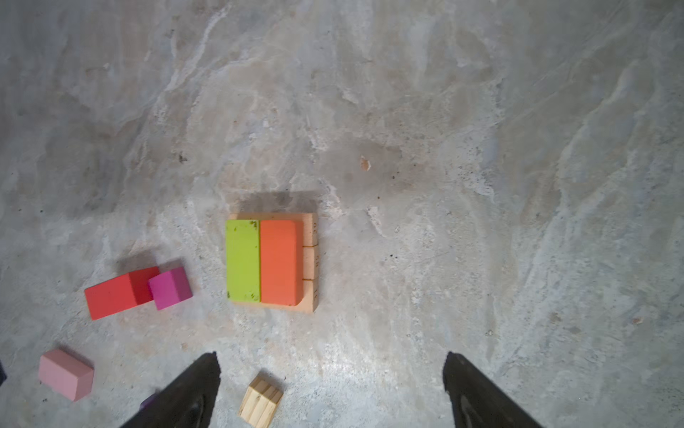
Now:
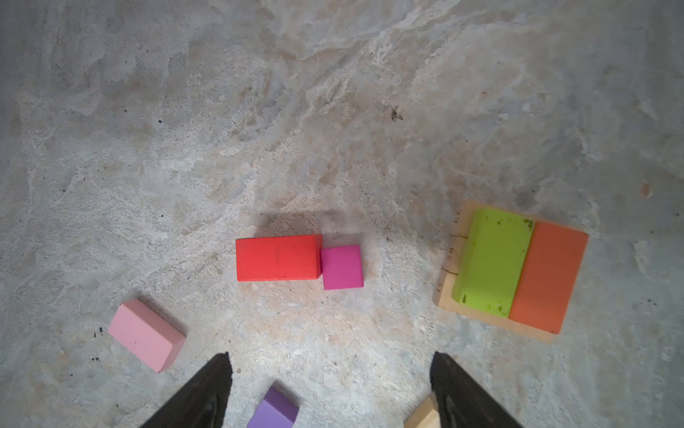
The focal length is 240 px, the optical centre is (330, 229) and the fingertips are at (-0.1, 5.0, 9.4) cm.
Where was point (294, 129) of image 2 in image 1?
[121, 190]
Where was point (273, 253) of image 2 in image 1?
[107, 293]
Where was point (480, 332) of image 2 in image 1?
[279, 315]
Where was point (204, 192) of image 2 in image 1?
[79, 255]
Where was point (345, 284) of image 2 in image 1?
[168, 302]
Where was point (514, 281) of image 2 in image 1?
[257, 272]
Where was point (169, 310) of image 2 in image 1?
[79, 351]
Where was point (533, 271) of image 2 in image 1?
[266, 260]
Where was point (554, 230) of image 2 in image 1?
[273, 224]
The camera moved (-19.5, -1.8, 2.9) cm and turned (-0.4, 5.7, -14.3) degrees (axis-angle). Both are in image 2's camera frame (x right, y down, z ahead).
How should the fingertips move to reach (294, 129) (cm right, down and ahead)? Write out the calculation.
In image 1: (121, 190)
Lens distortion: small
With the camera's turn undone = (121, 190) rotated by (0.4, -5.7, 14.3) degrees = (93, 126)
Disparity in x = 93 - 294 = -201 px
Pixels from centre = 93 - 330 = -237 px
Depth = (focal length · move right - pixels from centre · move ahead) / disparity = (240 · (-19.5) - (-237) · 2.9) / (-201) = (-4680 - (-687.3)) / (-201) = -3992.7 / (-201) = 19.9 cm
Right of the camera ≈ -3.0 cm
Down from the camera ≈ -7.8 cm
Offset = (right, down, depth) - fingertips = (-3.0, -7.8, 19.9) - (-0.1, 5.0, 9.4) = (-2.9, -12.8, 10.5) cm
Would the fingertips close on that exact spot? no
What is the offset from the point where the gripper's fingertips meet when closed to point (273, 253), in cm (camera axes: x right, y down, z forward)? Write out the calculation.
In image 1: (107, 293)
Lens distortion: small
With the camera's turn undone = (107, 293) rotated by (0.4, -5.7, 14.3) degrees = (48, 232)
Disparity in x = 48 - 273 = -225 px
Pixels from centre = 48 - 330 = -282 px
Depth = (focal length · move right - pixels from centre · move ahead) / disparity = (240 · (-19.5) - (-282) · 2.9) / (-225) = (-4680 - (-817.8)) / (-225) = -3862.2 / (-225) = 17.2 cm
Right of the camera = (x - centre x) · depth / focal length = (273 - 330) · 17.2 / 240 = -4.1 cm
Down from the camera = (y - centre y) · depth / focal length = (253 - 229) · 17.2 / 240 = 1.7 cm
Offset = (right, down, depth) - fingertips = (-4.1, 1.7, 17.2) - (-0.1, 5.0, 9.4) = (-4.0, -3.3, 7.8) cm
Would the fingertips close on that exact spot? no
